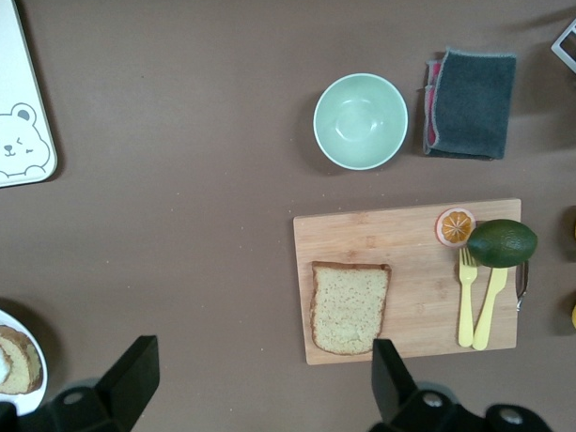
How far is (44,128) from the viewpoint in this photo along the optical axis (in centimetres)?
52.2

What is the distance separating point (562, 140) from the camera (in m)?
0.508

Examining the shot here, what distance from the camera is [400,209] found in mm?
523

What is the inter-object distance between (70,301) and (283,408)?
38.7cm

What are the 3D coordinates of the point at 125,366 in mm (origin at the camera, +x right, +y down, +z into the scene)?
(-55, 52, 124)

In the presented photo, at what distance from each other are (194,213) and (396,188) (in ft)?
0.992

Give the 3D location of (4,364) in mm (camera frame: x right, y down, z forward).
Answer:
(-428, 225, 551)

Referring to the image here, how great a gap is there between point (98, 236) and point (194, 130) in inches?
8.73

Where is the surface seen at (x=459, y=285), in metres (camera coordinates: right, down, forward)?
(0.259, 0.104, 0.542)

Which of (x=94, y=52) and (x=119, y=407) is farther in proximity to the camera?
(x=94, y=52)

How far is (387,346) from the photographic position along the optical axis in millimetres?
138

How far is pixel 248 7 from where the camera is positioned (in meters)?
0.488

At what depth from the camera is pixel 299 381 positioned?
597 millimetres

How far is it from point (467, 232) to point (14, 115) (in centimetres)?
67.3

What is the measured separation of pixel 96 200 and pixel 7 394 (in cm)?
35.1

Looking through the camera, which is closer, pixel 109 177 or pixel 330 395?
pixel 109 177

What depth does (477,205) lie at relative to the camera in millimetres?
519

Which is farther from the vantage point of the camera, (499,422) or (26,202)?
(26,202)

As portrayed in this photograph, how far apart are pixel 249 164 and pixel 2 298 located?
453mm

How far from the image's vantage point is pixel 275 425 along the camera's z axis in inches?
24.17

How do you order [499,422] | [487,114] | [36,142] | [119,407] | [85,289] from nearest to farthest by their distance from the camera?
[499,422] < [119,407] < [487,114] < [36,142] < [85,289]

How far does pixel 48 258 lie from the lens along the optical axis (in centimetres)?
56.6

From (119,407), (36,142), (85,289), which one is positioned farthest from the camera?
(85,289)
